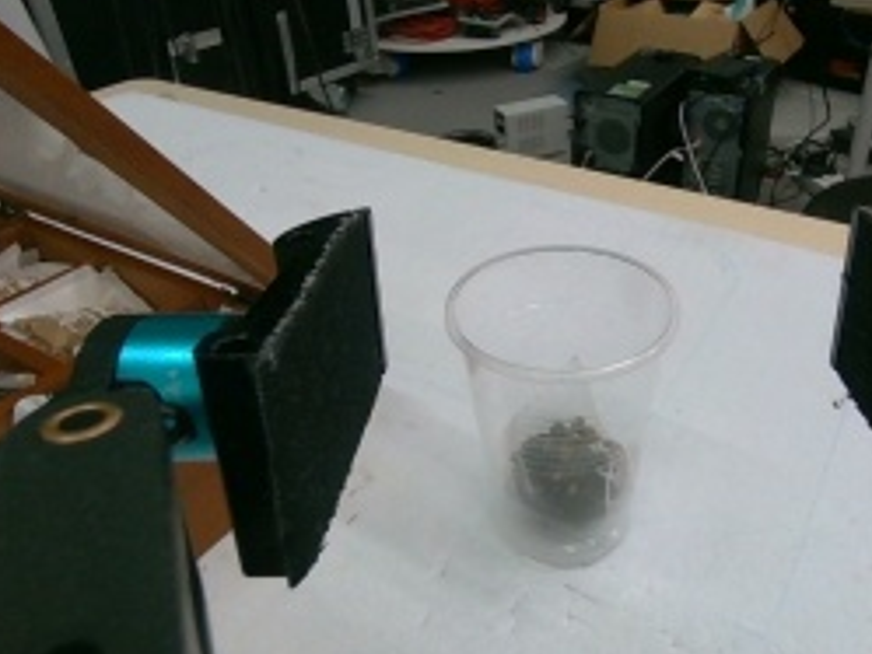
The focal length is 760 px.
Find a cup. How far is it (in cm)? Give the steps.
Location: (562, 313)
Endpoints: (508, 536), (577, 247)
Size in pixels = √((577 - 508)² + (536 - 247)²) = 297 px
Actual size ≈ 10.1 cm
Depth = focal length · actual size / size in pixels = 760 · 10.1 / 297 = 25.8 cm
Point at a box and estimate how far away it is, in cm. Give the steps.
Location: (646, 19)
Endpoints: (596, 28), (792, 24)
Size in pixels = √((792 - 596)² + (28 - 24)²) = 196 px
Actual size ≈ 69.0 cm
Depth = focal length · actual size / size in pixels = 760 · 69.0 / 196 = 267.6 cm
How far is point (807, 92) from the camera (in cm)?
270.0
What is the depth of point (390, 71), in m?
2.772
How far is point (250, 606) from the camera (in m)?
0.250
